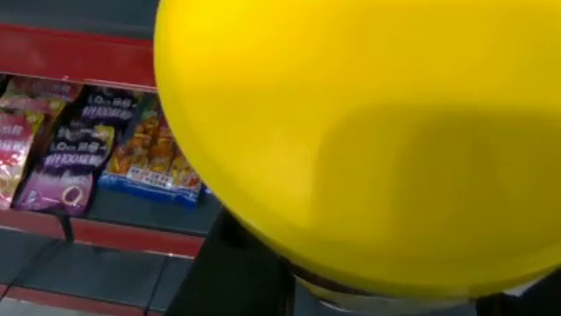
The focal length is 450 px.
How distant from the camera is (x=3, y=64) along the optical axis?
38.8cm

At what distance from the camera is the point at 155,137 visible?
0.781 metres

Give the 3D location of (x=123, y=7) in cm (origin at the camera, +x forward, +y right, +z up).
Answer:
(37.6, -12.3, 11.9)

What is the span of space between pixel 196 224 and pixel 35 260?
0.624m

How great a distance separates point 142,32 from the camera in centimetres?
36.1

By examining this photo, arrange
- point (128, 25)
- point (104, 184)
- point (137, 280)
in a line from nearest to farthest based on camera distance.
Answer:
point (128, 25) < point (104, 184) < point (137, 280)

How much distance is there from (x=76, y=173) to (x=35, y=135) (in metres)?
0.101

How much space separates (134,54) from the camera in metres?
0.352

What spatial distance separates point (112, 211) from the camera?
0.754 m

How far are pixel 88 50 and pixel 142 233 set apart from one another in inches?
16.98

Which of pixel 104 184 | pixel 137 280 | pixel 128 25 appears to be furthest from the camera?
pixel 137 280

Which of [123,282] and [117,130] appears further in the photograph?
[123,282]

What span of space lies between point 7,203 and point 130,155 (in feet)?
0.665

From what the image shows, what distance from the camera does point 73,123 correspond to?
2.761 ft

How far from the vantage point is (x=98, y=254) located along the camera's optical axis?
1.146m

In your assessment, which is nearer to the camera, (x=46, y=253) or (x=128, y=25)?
(x=128, y=25)

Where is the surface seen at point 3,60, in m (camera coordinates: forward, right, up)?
(0.387, -0.214, 0.078)

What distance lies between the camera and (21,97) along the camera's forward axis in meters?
0.863

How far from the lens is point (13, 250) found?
1174 millimetres

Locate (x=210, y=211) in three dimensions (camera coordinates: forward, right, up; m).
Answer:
(0.738, -0.106, -0.082)

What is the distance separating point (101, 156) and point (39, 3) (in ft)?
1.436

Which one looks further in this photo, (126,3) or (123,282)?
(123,282)
